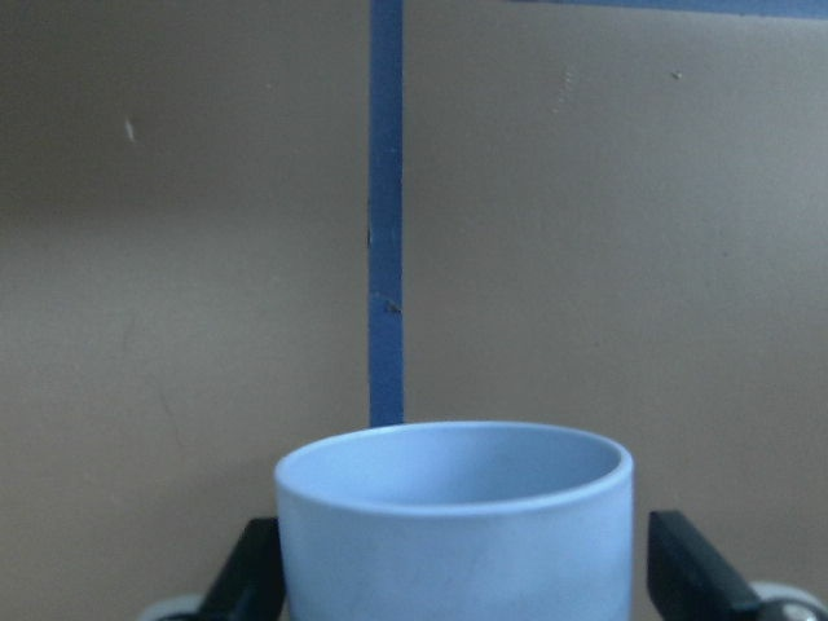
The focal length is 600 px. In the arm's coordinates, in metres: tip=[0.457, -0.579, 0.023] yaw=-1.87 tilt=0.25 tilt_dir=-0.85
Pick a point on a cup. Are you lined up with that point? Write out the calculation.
Cup: pixel (453, 532)
Where the gripper would land: (461, 529)
Offset right in the picture ≈ -0.011 m
Offset up in the picture ≈ 0.011 m
Picture right, in the arm's axes = (cos(yaw), sin(yaw)) = (cos(-1.87), sin(-1.87)) = (-0.295, -0.956)
Picture up, in the arm's axes = (-sin(yaw), cos(yaw)) = (0.956, -0.295)
Move = offset right · picture right + offset up · picture up = -0.011 · (-0.295, -0.956) + 0.011 · (0.956, -0.295) = (0.014, 0.007) m
New position = tip + move = (0.457, -0.579) + (0.014, 0.007) = (0.471, -0.572) m
Length of the move = √(0.014² + 0.007²) = 0.016 m
Lined up (within 0.02 m)? 0.016 < 0.02, so yes
